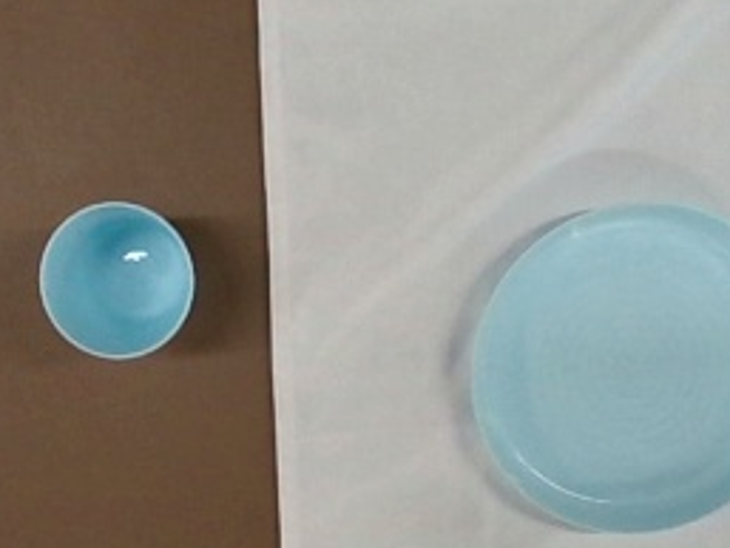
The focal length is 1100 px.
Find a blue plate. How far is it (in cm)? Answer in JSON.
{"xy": [637, 367], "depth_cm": 62.1}
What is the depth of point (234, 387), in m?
0.64
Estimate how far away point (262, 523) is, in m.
0.65
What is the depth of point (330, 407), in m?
0.64
